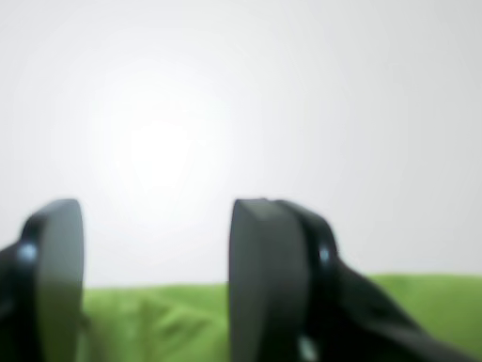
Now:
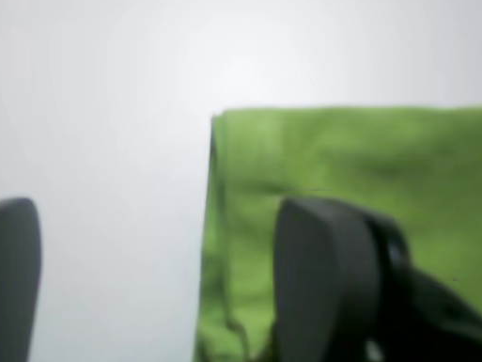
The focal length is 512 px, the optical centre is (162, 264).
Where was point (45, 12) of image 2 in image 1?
out of view
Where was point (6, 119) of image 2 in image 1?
out of view
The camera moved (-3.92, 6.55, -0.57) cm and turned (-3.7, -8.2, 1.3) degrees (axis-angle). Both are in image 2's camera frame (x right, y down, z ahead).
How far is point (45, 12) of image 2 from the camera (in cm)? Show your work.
In image 1: out of view, so can't triangulate
Depth by eye ≈ 25.0 cm
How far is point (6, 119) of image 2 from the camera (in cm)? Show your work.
In image 1: out of view, so can't triangulate
Depth by eye ≈ 24.1 cm
